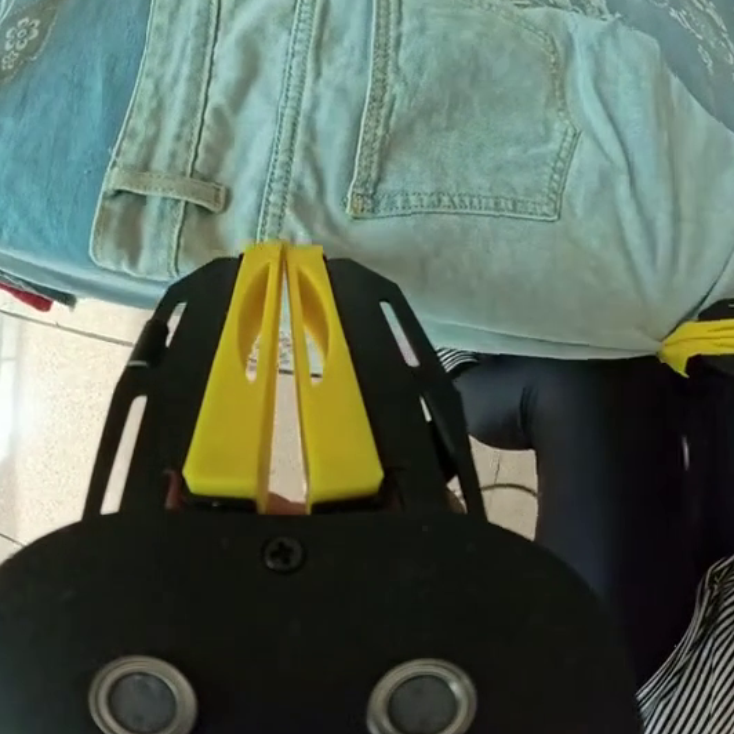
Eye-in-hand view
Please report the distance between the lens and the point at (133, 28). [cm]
It's roughly 22.5 centimeters from the lens.
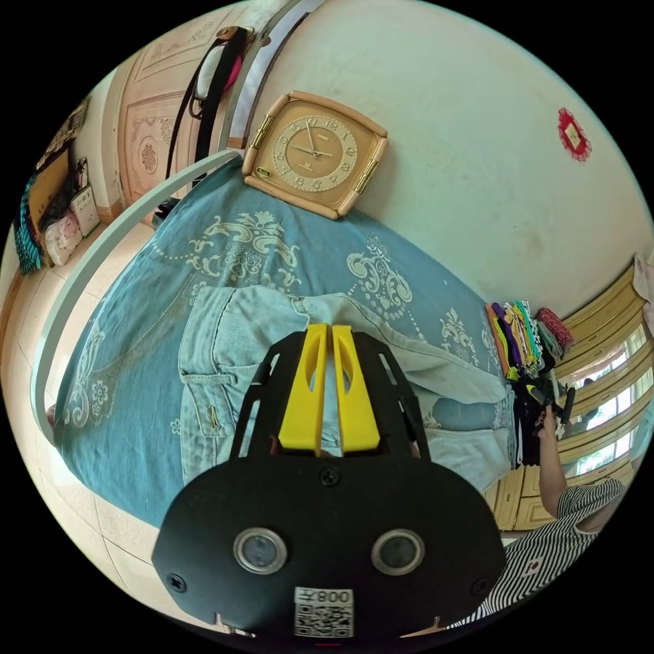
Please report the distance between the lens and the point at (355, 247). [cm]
It's roughly 67.8 centimeters from the lens.
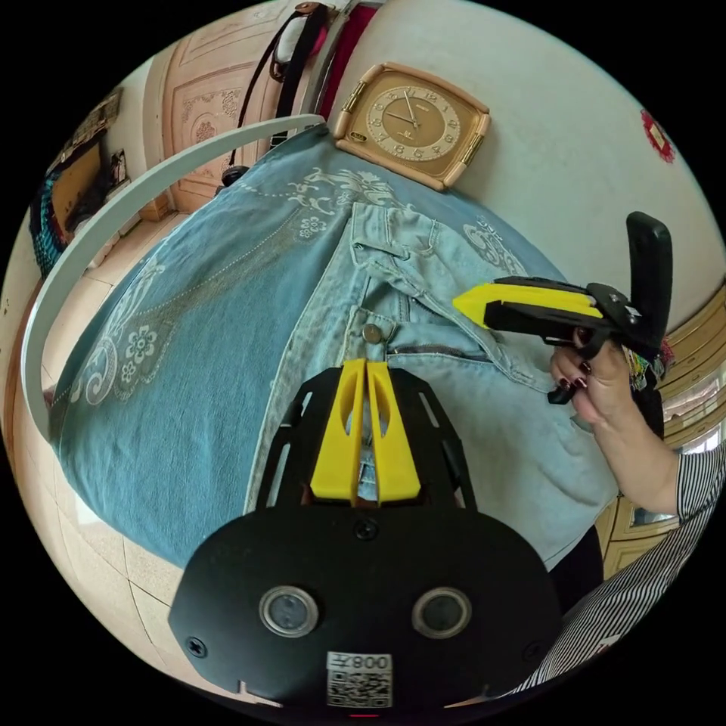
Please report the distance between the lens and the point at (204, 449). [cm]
It's roughly 16.2 centimeters from the lens.
